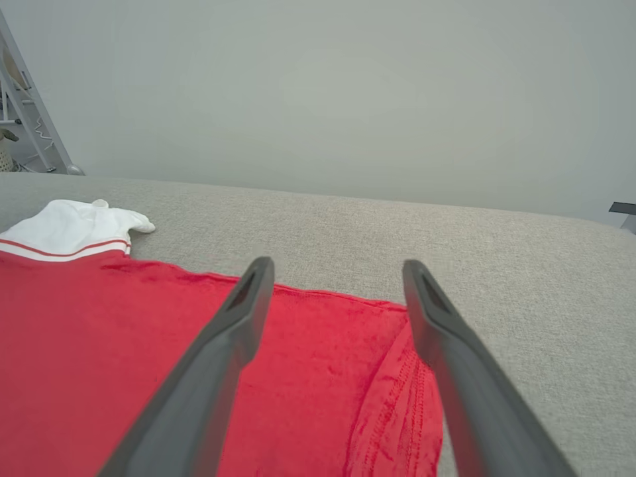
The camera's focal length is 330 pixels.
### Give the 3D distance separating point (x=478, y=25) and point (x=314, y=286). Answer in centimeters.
44.0 cm

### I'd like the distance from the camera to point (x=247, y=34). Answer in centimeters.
51.6 cm

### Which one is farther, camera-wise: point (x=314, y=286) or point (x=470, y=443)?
point (x=314, y=286)

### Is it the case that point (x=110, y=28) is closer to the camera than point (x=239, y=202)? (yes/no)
no

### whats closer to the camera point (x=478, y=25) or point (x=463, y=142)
point (x=478, y=25)

